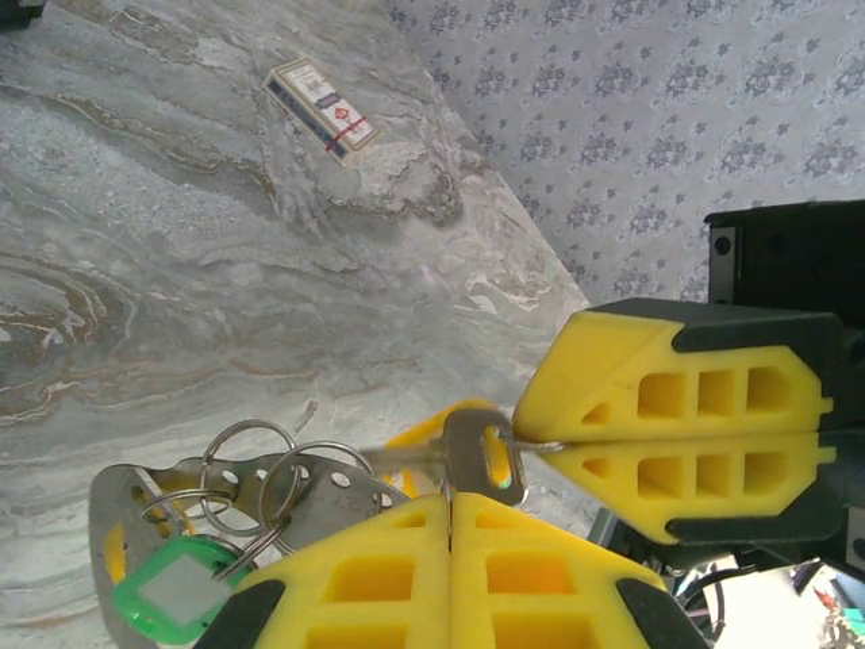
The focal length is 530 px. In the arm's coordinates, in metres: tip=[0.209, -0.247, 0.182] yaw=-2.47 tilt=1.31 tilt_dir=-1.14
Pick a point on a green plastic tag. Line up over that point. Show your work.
Green plastic tag: at (169, 591)
Spot straight below the gripper: below the image
Error right in the image ≈ -0.023 m
Error up in the image ≈ -0.001 m
Image right, in the arm's axes = (cos(yaw), sin(yaw)) = (cos(-2.47), sin(-2.47)) = (-0.783, -0.622)
Image up, in the arm's axes = (-sin(yaw), cos(yaw)) = (0.622, -0.783)
Move = error right * image right + error up * image up = -0.023 * (-0.783, -0.622) + (-0.001) * (0.622, -0.783) = (0.017, 0.015) m
New position = tip + move = (0.209, -0.247) + (0.017, 0.015) = (0.226, -0.232) m
Length of the move = sqrt(0.017^2 + 0.015^2) = 0.023 m
Lined up already (within 0.02 m)? 0.023 >= 0.02, so no
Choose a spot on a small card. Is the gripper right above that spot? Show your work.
Small card: at (320, 111)
Spot straight below the gripper: below the image
Error right in the image ≈ -0.013 m
Error up in the image ≈ 0.379 m
Image right, in the arm's axes = (cos(yaw), sin(yaw)) = (cos(-2.47), sin(-2.47)) = (-0.783, -0.622)
Image up, in the arm's axes = (-sin(yaw), cos(yaw)) = (0.622, -0.783)
Move = error right * image right + error up * image up = -0.013 * (-0.783, -0.622) + 0.379 * (0.622, -0.783) = (0.246, -0.289) m
New position = tip + move = (0.209, -0.247) + (0.246, -0.289) = (0.455, -0.536) m
Length of the move = sqrt(0.246^2 + (-0.289)^2) = 0.380 m
Lined up (within 0.02 m)? 0.380 >= 0.02, so no
